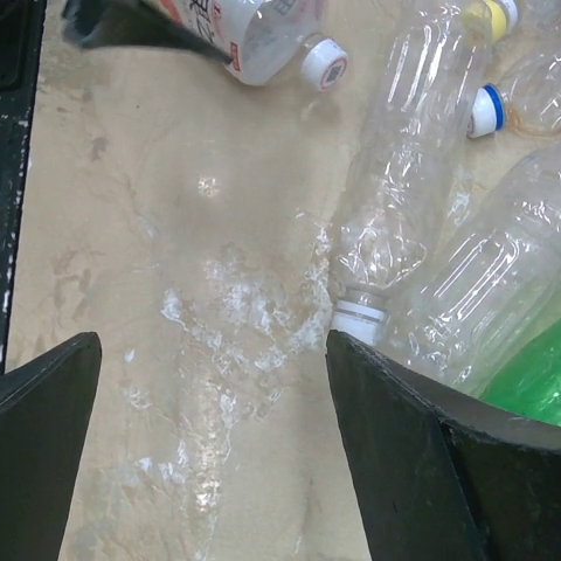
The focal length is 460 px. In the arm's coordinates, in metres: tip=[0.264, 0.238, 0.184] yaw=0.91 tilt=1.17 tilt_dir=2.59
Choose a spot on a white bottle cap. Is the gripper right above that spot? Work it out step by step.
White bottle cap: at (487, 113)
Where the gripper would land: (273, 382)
Offset right in the picture: about 0.146 m
Offset up in the picture: about 0.163 m
Picture right, in the arm's axes = (cos(yaw), sin(yaw)) = (cos(0.91), sin(0.91)) = (0.614, 0.790)
Picture up, in the arm's axes = (-sin(yaw), cos(yaw)) = (-0.790, 0.614)
Move = offset right * picture right + offset up * picture up = 0.146 * (0.614, 0.790) + 0.163 * (-0.790, 0.614) = (-0.039, 0.215) m
New position = tip + move = (0.264, 0.238) + (-0.039, 0.215) = (0.225, 0.453) m
Distance to move = sqrt((-0.039)^2 + 0.215^2) = 0.219 m
Lined up (within 0.02 m)? 0.219 >= 0.02, so no
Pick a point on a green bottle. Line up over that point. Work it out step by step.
Green bottle: at (537, 386)
Where the gripper would land: (273, 382)
Offset right in the picture: about 0.138 m
Offset up in the picture: about -0.008 m
Picture right, in the arm's axes = (cos(yaw), sin(yaw)) = (cos(0.91), sin(0.91)) = (0.614, 0.790)
Picture up, in the arm's axes = (-sin(yaw), cos(yaw)) = (-0.790, 0.614)
Move = offset right * picture right + offset up * picture up = 0.138 * (0.614, 0.790) + (-0.008) * (-0.790, 0.614) = (0.091, 0.104) m
New position = tip + move = (0.264, 0.238) + (0.091, 0.104) = (0.355, 0.342) m
Distance to move = sqrt(0.091^2 + 0.104^2) = 0.138 m
Lined up to begin with (within 0.02 m)? 0.138 >= 0.02, so no
